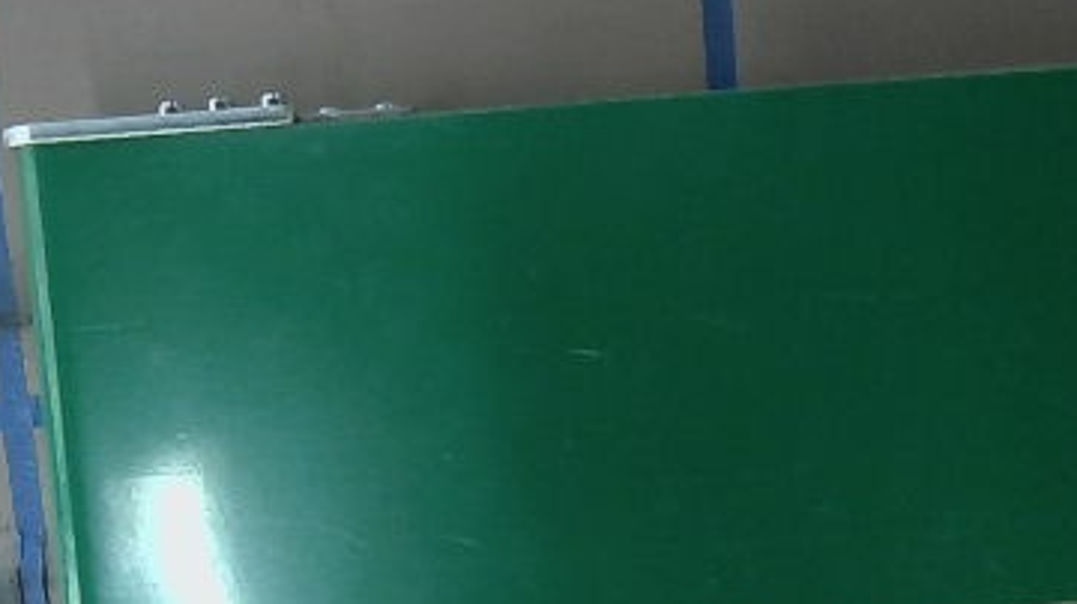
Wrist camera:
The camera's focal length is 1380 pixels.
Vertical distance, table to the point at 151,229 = 2.7 in
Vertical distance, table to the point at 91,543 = 2.8 in
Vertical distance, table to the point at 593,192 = 2.6 in
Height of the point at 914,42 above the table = 0.0 in
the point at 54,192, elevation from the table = 2.8 in
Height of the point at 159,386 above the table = 2.7 in
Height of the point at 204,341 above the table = 2.7 in
